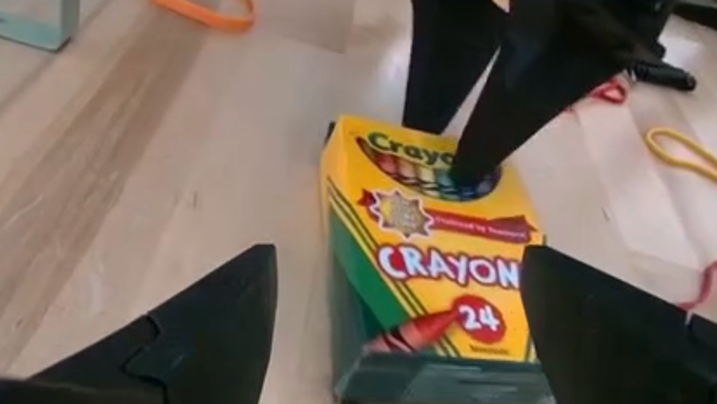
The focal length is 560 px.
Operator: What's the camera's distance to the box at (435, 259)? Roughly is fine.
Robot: About 173 mm from the camera.
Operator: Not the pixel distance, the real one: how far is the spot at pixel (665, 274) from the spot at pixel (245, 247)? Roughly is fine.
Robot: approx 181 mm
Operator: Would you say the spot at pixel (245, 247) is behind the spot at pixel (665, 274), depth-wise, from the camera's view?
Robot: No
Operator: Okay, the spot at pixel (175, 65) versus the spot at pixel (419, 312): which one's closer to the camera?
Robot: That's the spot at pixel (419, 312).
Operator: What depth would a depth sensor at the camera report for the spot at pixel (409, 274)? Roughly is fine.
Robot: I'd estimate 165 mm.
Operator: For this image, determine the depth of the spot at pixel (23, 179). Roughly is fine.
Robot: It's roughly 175 mm from the lens.
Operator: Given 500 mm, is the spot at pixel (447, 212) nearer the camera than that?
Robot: Yes
